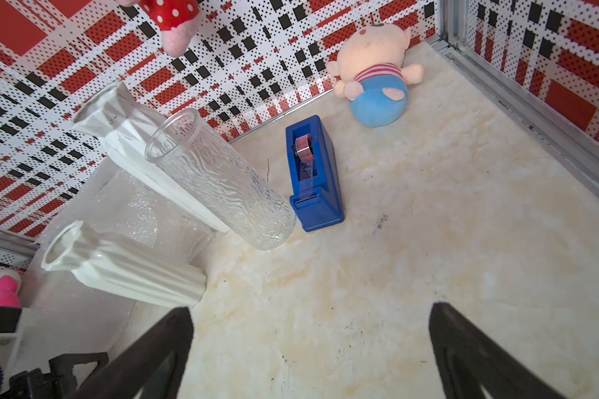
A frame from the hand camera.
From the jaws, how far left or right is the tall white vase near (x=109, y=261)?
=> That's 228 mm to the left.
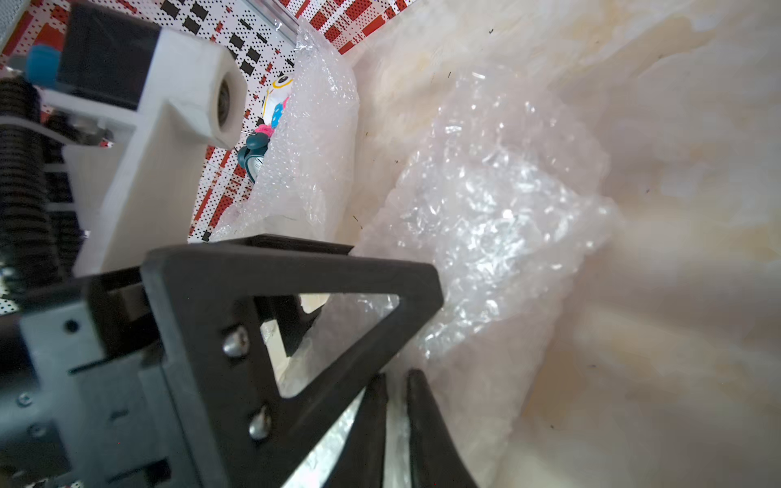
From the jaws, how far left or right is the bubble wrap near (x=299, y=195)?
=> That's 96 mm to the left.
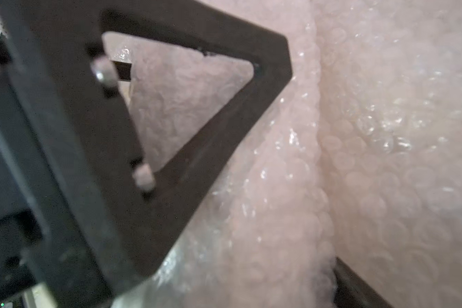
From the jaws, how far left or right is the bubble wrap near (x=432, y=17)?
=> That's 99 mm to the right.
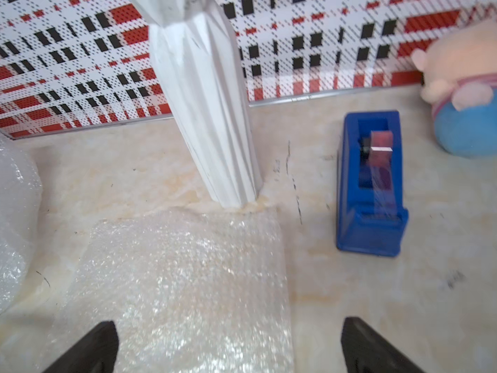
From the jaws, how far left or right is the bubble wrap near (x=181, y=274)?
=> That's 62 mm to the left.
